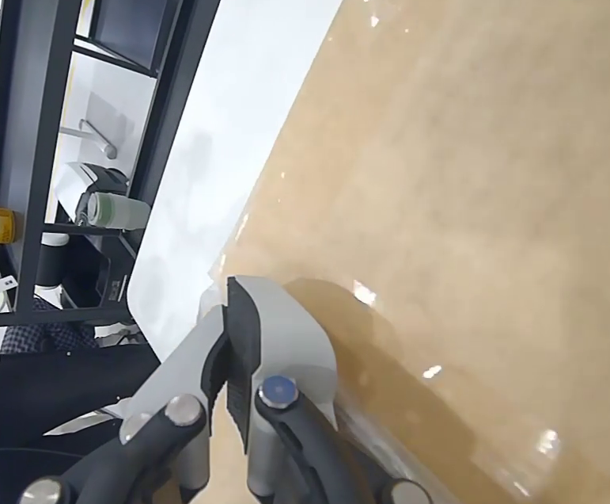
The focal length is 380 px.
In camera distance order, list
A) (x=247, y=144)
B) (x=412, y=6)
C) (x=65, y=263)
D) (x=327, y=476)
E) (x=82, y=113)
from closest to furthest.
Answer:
(x=327, y=476) → (x=412, y=6) → (x=247, y=144) → (x=65, y=263) → (x=82, y=113)

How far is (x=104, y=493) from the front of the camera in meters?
0.055

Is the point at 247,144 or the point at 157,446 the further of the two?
the point at 247,144

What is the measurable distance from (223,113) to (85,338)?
99.8cm

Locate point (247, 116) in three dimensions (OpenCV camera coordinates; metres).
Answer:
(-0.059, -0.131, 0.382)

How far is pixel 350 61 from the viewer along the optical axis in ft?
0.378

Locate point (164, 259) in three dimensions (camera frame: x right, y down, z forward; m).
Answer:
(-0.186, 0.014, 0.479)

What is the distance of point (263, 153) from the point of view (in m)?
0.368

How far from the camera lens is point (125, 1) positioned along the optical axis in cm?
161.2

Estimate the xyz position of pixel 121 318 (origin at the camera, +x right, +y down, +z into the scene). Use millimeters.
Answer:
(-352, 132, 675)

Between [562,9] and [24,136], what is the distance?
2.134 feet

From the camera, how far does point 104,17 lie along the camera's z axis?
172.7cm

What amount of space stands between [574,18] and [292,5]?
325 mm

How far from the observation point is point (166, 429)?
7.1 cm

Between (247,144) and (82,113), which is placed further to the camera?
(82,113)

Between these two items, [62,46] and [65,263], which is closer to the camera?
[62,46]

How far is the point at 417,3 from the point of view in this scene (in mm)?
103

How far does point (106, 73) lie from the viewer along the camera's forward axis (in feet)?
5.919

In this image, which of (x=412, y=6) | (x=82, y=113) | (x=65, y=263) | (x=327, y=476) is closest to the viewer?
(x=327, y=476)

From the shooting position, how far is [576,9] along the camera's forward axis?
8.2cm

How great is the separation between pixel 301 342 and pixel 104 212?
863mm

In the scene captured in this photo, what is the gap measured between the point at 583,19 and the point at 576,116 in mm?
19

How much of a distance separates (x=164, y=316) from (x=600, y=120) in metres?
0.480
